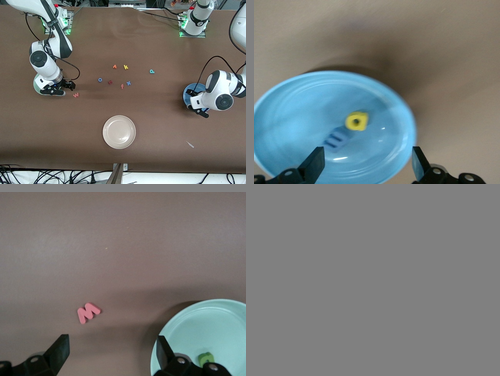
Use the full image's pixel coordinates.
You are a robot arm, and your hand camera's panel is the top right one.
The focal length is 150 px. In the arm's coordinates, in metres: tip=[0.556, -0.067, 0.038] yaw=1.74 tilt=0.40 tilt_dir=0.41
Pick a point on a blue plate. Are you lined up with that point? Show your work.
Blue plate: pixel (288, 115)
Going straight down, the gripper lands at: (367, 125)
Gap right in the image ~ -0.094 m
Gap up in the image ~ 0.026 m
Image right, in the arm's axes = (cos(yaw), sin(yaw)) = (cos(1.74), sin(1.74)) = (-0.168, 0.986)
Image up, in the arm's axes = (-sin(yaw), cos(yaw)) = (-0.986, -0.168)
Move = gap right * image right + gap up * image up = -0.094 * (-0.168, 0.986) + 0.026 * (-0.986, -0.168) = (-0.010, -0.097) m
New position = tip + move = (0.556, -0.067) + (-0.010, -0.097) = (0.546, -0.164) m
Distance to move = sqrt((-0.010)**2 + (-0.097)**2) = 0.098 m
Lined up (within 0.02 m)? 0.098 >= 0.02, so no
